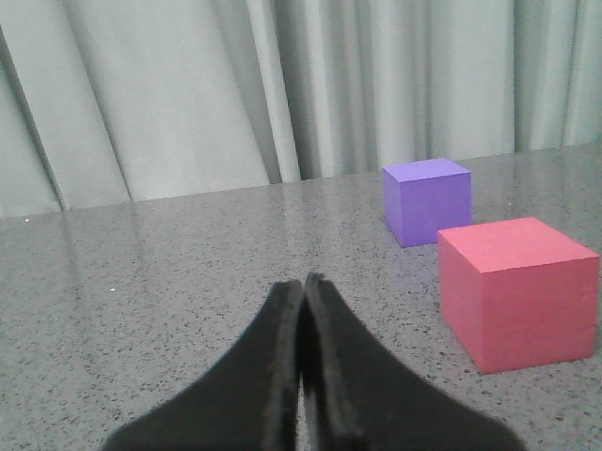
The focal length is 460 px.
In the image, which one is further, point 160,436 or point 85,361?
point 85,361

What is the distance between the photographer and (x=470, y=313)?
24.5cm

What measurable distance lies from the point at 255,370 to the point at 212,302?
0.945 ft

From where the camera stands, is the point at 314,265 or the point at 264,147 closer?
the point at 314,265

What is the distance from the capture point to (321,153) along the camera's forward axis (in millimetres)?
666

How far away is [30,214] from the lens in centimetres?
64.9

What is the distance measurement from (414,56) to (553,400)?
1.705 feet

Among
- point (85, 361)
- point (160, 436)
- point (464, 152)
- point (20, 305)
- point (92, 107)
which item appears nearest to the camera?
point (160, 436)

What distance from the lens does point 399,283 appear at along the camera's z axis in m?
0.341

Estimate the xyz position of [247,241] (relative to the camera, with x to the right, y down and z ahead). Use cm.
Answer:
(-5.3, 3.7, 45.6)

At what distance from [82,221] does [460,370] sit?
1.664ft

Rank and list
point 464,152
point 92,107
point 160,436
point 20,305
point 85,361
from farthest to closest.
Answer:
point 464,152 → point 92,107 → point 20,305 → point 85,361 → point 160,436

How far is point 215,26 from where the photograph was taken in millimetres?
600

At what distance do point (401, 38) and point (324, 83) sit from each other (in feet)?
0.384

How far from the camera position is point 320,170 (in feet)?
2.226

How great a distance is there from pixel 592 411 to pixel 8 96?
0.681m

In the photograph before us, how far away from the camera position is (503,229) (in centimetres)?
26.6

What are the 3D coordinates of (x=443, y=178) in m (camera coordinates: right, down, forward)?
(0.117, -0.022, 0.381)

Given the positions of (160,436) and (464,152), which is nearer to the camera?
(160,436)

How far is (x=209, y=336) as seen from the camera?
0.305 meters

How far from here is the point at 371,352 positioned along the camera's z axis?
78 mm

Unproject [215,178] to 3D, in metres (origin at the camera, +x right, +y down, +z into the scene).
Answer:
(-0.121, -0.036, 0.651)

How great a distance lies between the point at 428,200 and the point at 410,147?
0.292 meters
